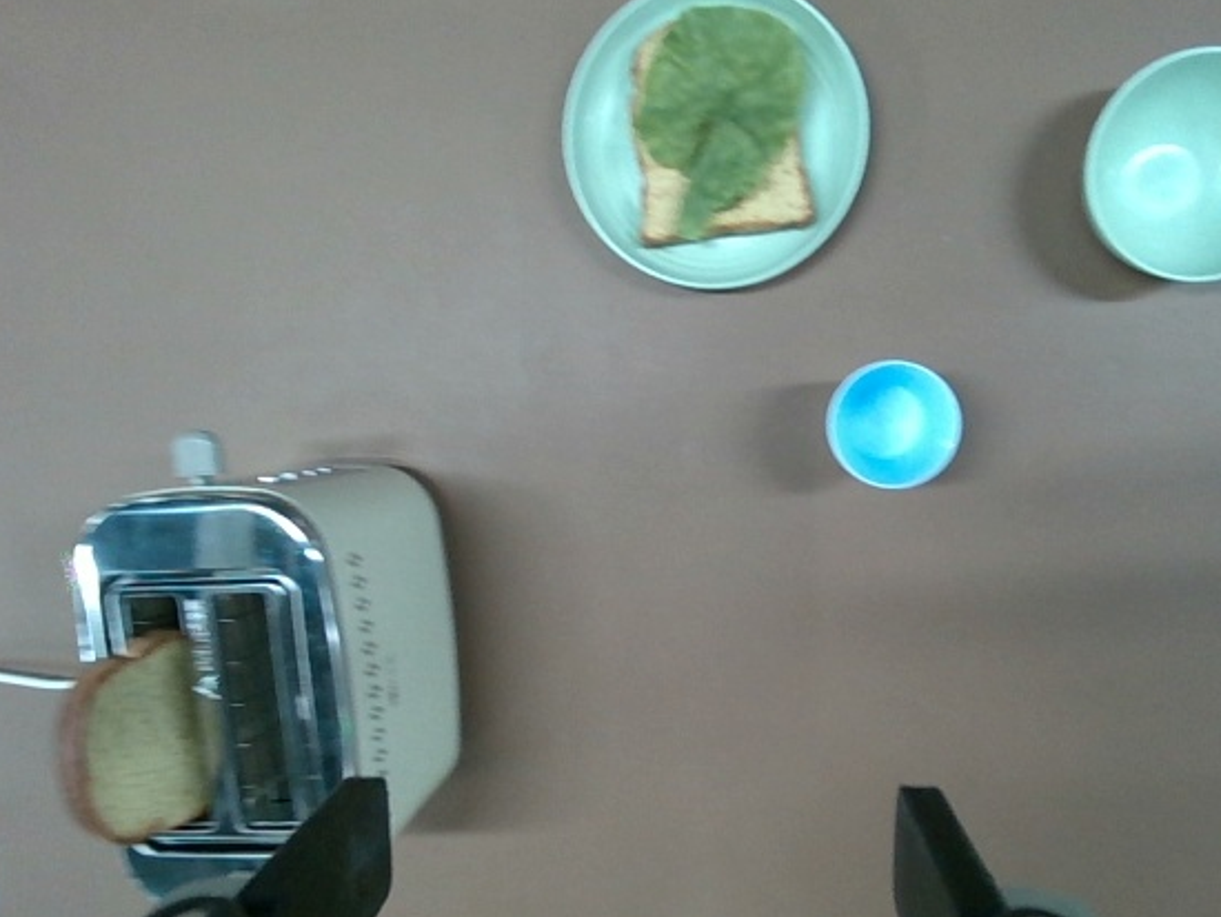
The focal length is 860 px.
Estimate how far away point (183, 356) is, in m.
0.643
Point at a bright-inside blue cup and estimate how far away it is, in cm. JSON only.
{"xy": [895, 418], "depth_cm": 58.7}
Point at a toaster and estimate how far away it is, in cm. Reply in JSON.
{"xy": [303, 580], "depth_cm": 46.8}
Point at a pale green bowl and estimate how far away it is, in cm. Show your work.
Position in the image: (1206, 154)
Endpoints: (1205, 47), (1205, 280)
Span in the image = 280 - 47 = 233 px
Physical span ≈ 13.6 cm
Distance from the camera = focal length × physical span / span in the image = 860 × 13.6 / 233 = 50.2 cm
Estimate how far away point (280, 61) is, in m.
0.608
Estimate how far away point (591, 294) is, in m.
0.609
